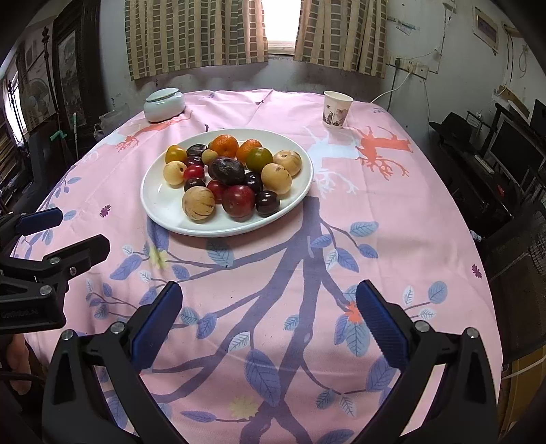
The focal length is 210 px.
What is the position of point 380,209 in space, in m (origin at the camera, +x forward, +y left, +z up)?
(0.270, -0.157, 0.019)

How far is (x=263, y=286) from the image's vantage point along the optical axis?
0.207 m

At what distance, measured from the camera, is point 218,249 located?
0.777ft

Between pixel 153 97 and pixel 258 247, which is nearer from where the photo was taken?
pixel 258 247

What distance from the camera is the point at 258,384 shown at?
141mm

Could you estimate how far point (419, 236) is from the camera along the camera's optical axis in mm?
232

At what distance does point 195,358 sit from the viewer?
152mm

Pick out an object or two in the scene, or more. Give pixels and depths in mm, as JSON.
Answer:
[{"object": "yellow fruit", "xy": [176, 154], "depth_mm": 305}, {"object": "pale lidded ceramic jar", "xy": [164, 104], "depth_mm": 487}, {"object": "white plate", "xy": [164, 201], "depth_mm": 276}, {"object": "paper cup", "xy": [336, 109], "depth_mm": 416}]

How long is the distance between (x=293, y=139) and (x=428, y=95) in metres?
1.145

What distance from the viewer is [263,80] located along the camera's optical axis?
3.286 ft

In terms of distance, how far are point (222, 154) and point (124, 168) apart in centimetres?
23.5

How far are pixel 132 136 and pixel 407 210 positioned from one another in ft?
2.228

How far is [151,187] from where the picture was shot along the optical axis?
27.8 centimetres

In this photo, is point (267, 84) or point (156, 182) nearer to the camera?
point (156, 182)

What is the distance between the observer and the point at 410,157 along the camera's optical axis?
0.361 meters

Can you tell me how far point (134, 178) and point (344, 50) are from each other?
994mm

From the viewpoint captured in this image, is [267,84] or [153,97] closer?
[153,97]

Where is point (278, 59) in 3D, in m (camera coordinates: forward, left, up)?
(0.894, -0.044, 0.899)
